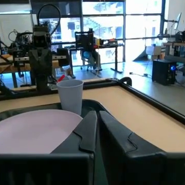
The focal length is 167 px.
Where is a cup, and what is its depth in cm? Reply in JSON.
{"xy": [70, 96], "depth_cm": 48.6}
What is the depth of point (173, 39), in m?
3.530
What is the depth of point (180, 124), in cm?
43.3
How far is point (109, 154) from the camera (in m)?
0.079
